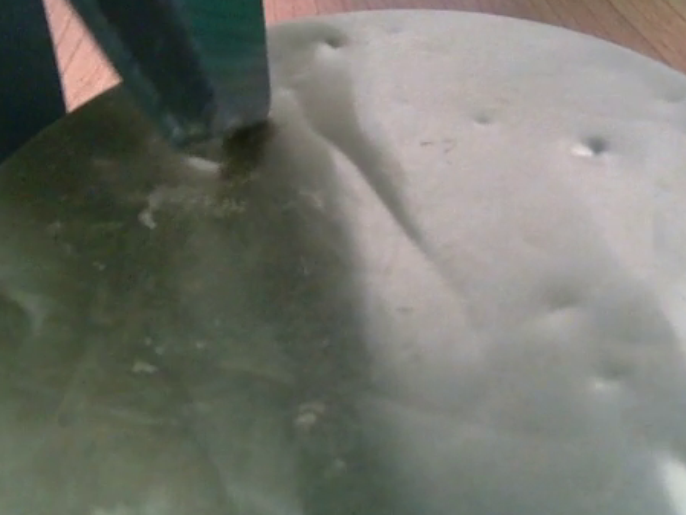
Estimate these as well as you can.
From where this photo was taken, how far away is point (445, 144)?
63 mm.
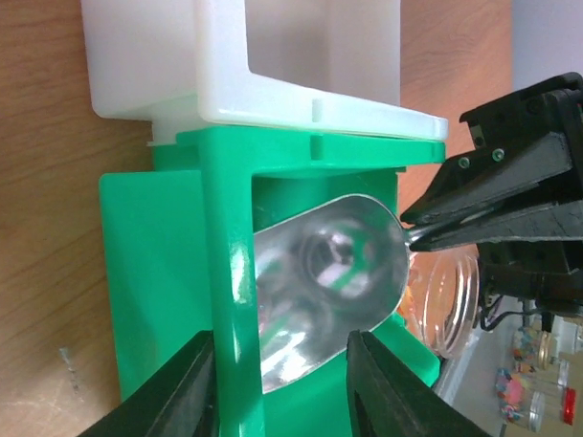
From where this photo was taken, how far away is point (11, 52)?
111 mm.
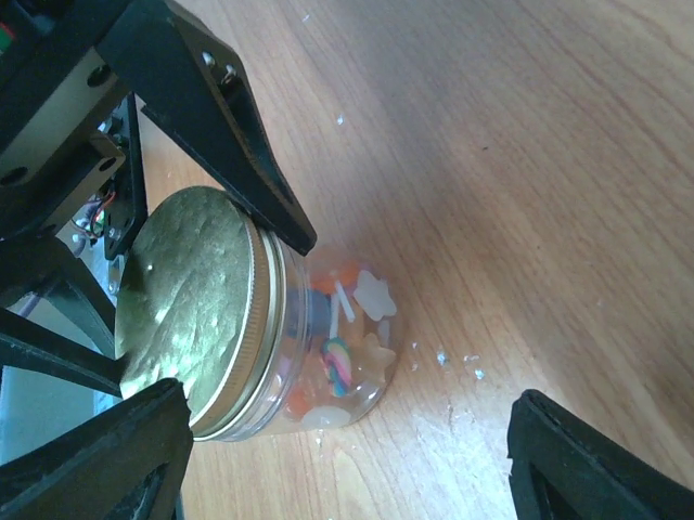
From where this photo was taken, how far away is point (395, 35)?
208 mm.
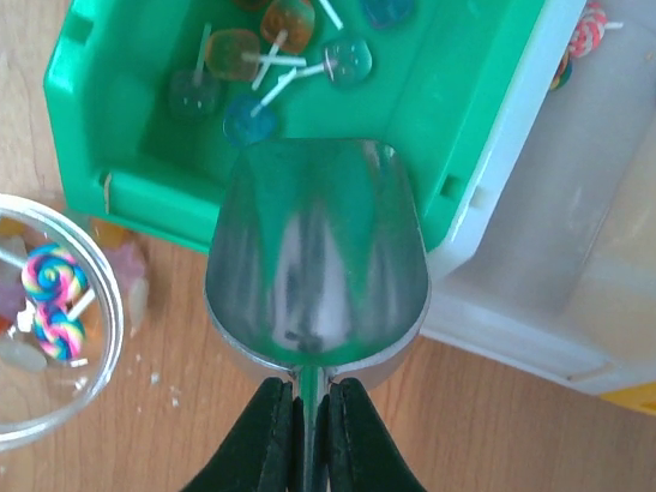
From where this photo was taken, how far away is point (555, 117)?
227 mm.
